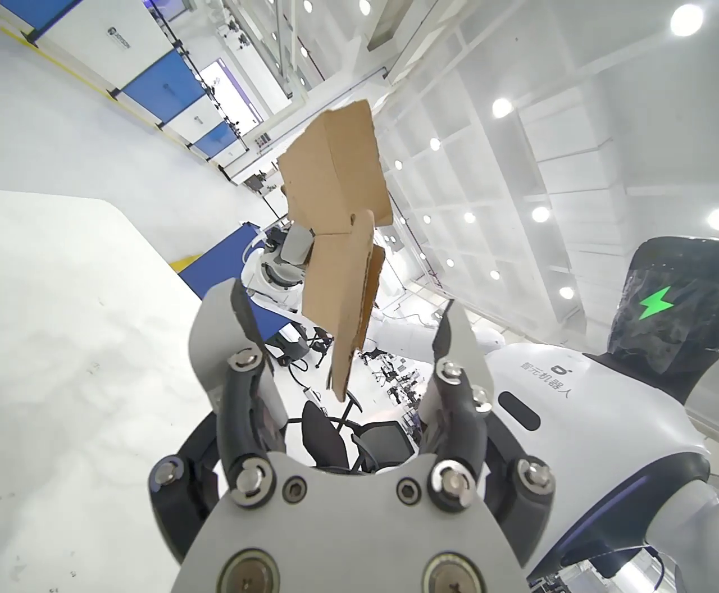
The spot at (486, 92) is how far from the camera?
Approximately 382 cm
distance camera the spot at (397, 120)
Approximately 562 cm
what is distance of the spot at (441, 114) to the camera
Approximately 466 cm
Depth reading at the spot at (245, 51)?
Approximately 518 cm
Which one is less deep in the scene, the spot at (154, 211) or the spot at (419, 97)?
The spot at (154, 211)
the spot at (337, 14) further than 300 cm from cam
Yep
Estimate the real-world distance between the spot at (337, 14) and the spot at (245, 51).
Approximately 221 cm
